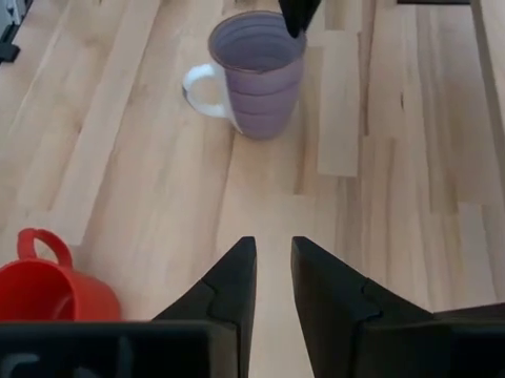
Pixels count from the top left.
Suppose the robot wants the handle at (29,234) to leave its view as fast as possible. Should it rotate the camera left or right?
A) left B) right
B)
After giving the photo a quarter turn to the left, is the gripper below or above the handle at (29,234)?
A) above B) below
A)
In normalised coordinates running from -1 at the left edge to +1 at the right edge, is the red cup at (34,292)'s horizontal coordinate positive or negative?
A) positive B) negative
B)
